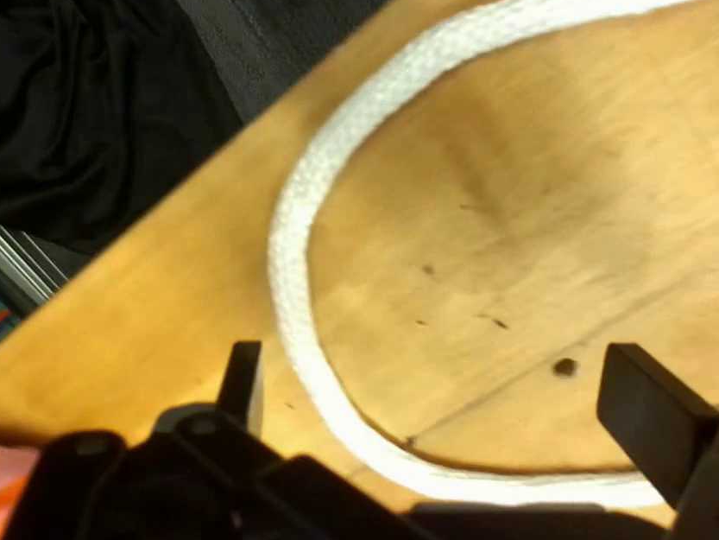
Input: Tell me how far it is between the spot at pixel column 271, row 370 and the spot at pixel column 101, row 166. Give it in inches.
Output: 40.8 inches
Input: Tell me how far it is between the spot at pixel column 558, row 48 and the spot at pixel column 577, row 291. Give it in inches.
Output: 3.5 inches
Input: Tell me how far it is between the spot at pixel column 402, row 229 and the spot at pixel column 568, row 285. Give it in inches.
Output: 2.6 inches
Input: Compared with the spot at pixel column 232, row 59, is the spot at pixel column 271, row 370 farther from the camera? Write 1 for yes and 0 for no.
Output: 0
